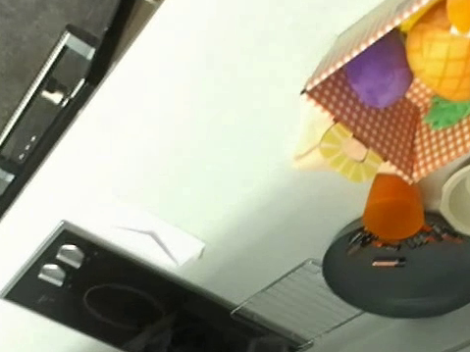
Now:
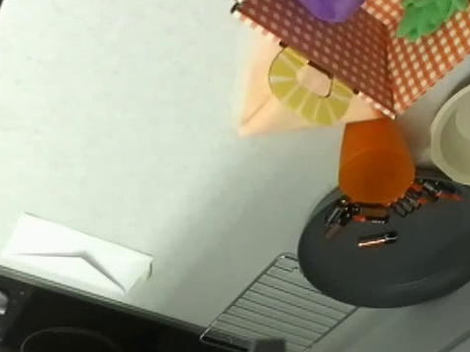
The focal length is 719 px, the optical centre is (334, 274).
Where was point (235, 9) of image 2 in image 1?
[304, 92]
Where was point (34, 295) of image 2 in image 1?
[105, 257]
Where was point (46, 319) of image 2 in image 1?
[110, 276]
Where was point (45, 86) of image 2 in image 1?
[150, 107]
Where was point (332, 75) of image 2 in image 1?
[368, 146]
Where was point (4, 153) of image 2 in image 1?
[107, 148]
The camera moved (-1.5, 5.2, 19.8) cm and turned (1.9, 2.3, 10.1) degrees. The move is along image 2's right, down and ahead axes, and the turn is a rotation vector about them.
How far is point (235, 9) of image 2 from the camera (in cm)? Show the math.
In image 1: (304, 92)
Lens distortion: small
Corrected for the turn = (304, 92) rotated by (-1.9, -2.3, -10.1) degrees = (246, 127)
Shift in y = 127 − 9 = 118 px
Pixels from centre = 127 − 274 = -147 px
Depth = (focal length × move down − pixels from centre × move ahead) ÷ shift = (719 × 5.2 − (-147) × 19.8) ÷ 118 = (3738.8 − (-2910.6)) ÷ 118 = 6649.4 ÷ 118 = 56.4 cm
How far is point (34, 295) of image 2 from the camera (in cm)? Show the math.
In image 1: (105, 257)
Lens distortion: small
Corrected for the turn = (105, 257) rotated by (-1.9, -2.3, -10.1) degrees = (75, 324)
Shift in x = 75 − 34 = 41 px
Pixels from centre = 75 − 334 = -259 px
Depth = (focal length × move right − pixels from centre × move ahead) ÷ shift = (719 × (-1.5) − (-259) × 19.8) ÷ 41 = (-1078.5 − (-5128.2)) ÷ 41 = 4049.7 ÷ 41 = 98.8 cm
